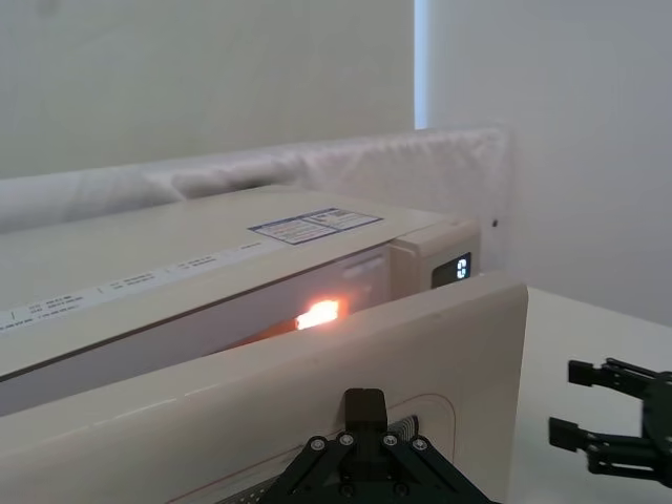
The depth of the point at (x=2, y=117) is 433 mm.
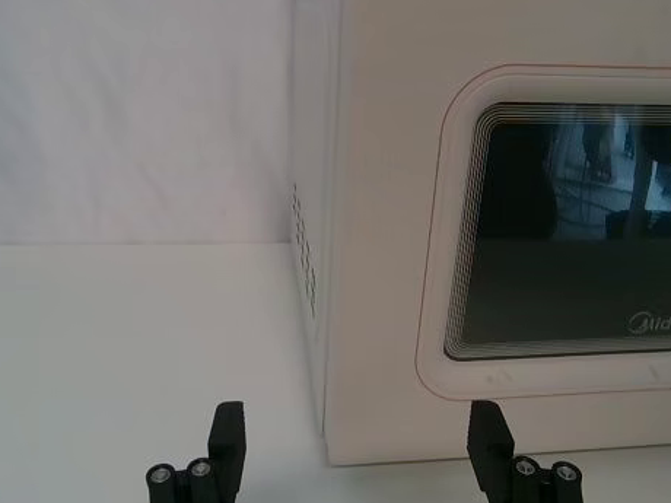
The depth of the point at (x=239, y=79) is 507 mm.
